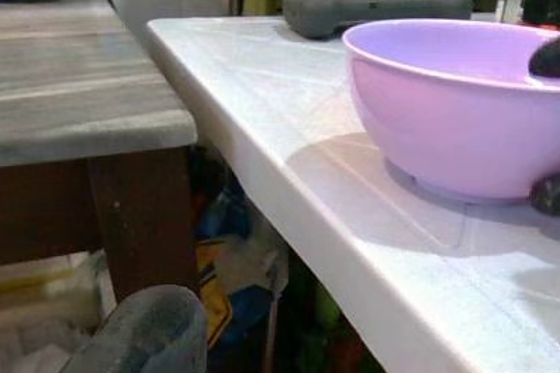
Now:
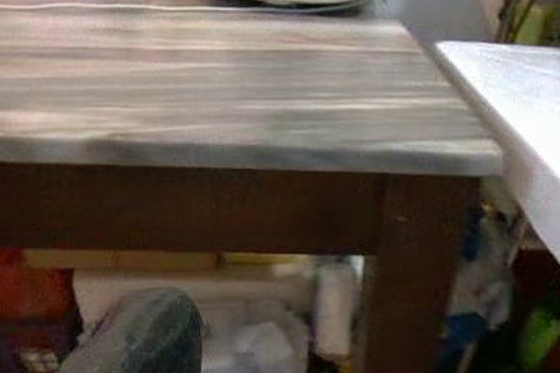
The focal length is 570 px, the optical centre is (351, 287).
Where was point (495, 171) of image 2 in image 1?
[191, 139]
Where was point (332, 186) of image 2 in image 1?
[23, 183]
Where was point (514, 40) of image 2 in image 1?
[241, 12]
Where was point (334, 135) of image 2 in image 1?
[6, 128]
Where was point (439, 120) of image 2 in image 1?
[131, 97]
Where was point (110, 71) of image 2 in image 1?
out of view
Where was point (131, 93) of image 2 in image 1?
out of view
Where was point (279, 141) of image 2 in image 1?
out of view
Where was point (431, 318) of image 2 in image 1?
hidden
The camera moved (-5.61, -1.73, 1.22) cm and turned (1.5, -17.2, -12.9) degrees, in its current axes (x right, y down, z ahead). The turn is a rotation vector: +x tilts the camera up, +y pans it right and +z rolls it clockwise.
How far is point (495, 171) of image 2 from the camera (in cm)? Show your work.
In image 1: (191, 139)
Lens distortion: small
With the camera's turn undone = (191, 139) rotated by (-1.5, 17.2, 12.9) degrees = (399, 147)
Shift in x = 399 − 495 = -96 px
Pixels from centre = 399 − 351 = 48 px
Depth = (focal length × move right − pixels from centre × move ahead) ÷ shift = (570 × (-5.61) − 48 × 1.22) ÷ (-96) = (-3197.7 − 58.56) ÷ (-96) = -3256.26 ÷ (-96) = 33.9 cm
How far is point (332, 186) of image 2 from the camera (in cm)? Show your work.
In image 1: (23, 183)
Lens distortion: small
With the camera's turn undone = (23, 183) rotated by (-1.5, 17.2, 12.9) degrees = (247, 164)
Shift in x = 247 − 332 = -85 px
Pixels from centre = 247 − 351 = -104 px
Depth = (focal length × move right − pixels from centre × move ahead) ÷ shift = (570 × (-5.61) − (-104) × 1.22) ÷ (-85) = (-3197.7 − (-126.88)) ÷ (-85) = -3070.82 ÷ (-85) = 36.1 cm
